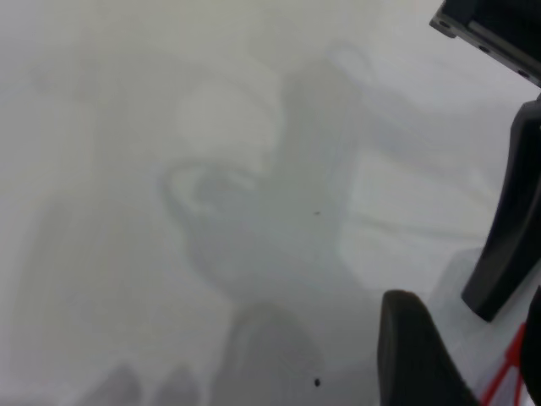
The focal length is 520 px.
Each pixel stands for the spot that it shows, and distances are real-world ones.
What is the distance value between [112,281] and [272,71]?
0.212 metres

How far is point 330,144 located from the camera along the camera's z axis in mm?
407

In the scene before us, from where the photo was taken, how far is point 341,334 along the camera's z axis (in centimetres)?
34.4

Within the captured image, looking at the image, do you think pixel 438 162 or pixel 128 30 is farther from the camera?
pixel 438 162

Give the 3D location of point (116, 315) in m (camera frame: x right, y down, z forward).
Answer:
(-0.086, 0.057, 0.279)

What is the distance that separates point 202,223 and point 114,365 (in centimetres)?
9.9

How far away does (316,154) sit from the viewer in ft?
1.301

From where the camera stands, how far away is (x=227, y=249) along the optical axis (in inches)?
12.94

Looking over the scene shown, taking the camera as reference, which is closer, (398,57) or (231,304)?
(231,304)

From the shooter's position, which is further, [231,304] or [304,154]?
[304,154]

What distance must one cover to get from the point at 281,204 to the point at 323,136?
0.078 meters

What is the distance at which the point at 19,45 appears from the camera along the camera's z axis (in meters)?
0.316

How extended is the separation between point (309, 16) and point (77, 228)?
0.929 ft

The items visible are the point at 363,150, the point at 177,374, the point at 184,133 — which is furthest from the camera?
the point at 363,150

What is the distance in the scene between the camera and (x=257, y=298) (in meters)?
0.325

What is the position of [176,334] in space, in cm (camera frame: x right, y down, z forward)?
(-5.6, 7.0, 29.1)

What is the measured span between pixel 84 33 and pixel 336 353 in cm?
26.6

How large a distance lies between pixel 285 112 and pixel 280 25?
8.7 centimetres

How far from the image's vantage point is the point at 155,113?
344 mm

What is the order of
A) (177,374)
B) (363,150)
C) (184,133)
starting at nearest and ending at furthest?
(177,374) < (184,133) < (363,150)

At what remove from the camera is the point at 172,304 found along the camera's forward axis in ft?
0.973

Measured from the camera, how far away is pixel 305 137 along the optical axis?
39.8cm

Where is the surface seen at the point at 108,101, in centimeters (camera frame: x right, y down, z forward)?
(-10.6, -6.8, 33.0)
